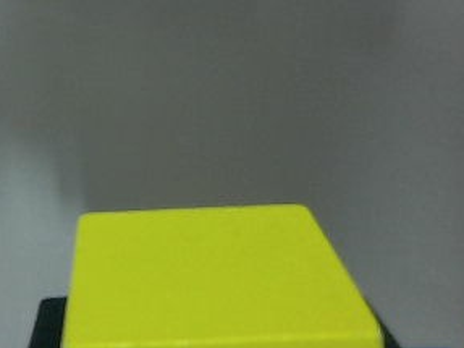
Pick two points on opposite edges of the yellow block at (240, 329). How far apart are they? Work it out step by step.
True size ≈ 5.0 cm
Edges: (65, 329), (379, 329)
Size in pixels = 379 − 65 = 314 px
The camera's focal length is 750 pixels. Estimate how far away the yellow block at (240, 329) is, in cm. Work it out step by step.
Distance = focal length × true size ÷ size in pixels = 750 × 5.0 ÷ 314 = 11.9 cm
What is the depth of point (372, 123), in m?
0.211
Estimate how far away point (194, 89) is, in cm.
20.8
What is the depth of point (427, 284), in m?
0.220
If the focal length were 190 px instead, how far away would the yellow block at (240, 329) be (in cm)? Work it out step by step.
Distance = focal length × true size ÷ size in pixels = 190 × 5.0 ÷ 314 = 3.0 cm
